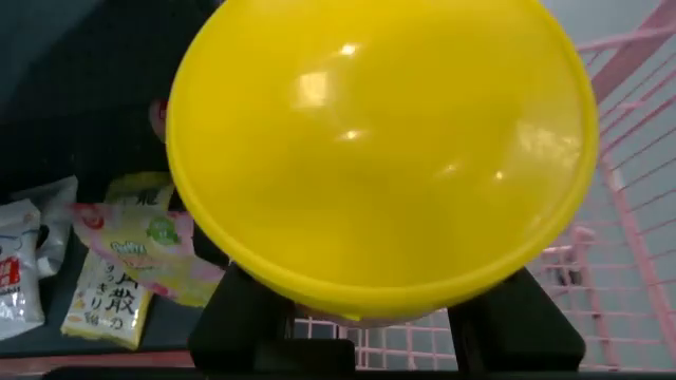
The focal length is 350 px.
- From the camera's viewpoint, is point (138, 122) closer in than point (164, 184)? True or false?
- true
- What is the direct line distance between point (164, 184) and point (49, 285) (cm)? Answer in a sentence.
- The distance is about 23.8 cm.
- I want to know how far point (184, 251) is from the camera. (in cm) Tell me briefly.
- 35.7 cm from the camera.
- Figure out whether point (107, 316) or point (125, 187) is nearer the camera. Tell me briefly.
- point (107, 316)
